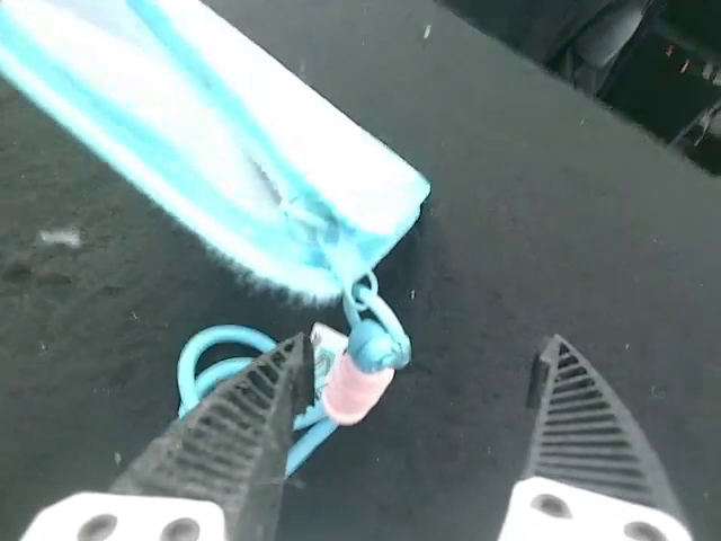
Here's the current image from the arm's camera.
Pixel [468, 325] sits 9.8 inches from the camera.
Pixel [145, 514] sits 2.9 inches from the camera.
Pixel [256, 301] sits 9.0 inches from the camera.
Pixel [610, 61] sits 26.8 inches from the camera.
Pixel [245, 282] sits 9.1 inches from the camera.
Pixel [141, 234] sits 9.1 inches from the camera.
